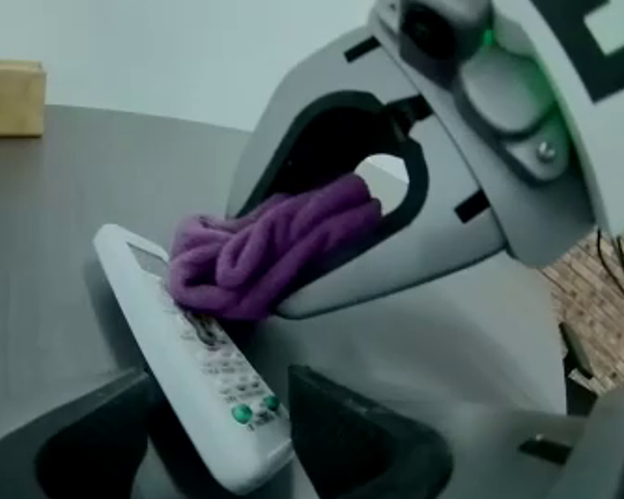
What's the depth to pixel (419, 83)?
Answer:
Relative to the camera, pixel (419, 83) sits at a depth of 3.6 in.
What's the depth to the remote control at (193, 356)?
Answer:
Relative to the camera, the remote control at (193, 356) sits at a depth of 3.5 in.
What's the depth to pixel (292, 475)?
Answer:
Relative to the camera, pixel (292, 475) sits at a depth of 3.9 in.
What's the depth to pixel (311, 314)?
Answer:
Relative to the camera, pixel (311, 314) sits at a depth of 4.8 in.
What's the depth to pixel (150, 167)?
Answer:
Relative to the camera, pixel (150, 167) sits at a depth of 10.9 in.
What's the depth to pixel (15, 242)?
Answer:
Relative to the camera, pixel (15, 242) sits at a depth of 4.2 in.
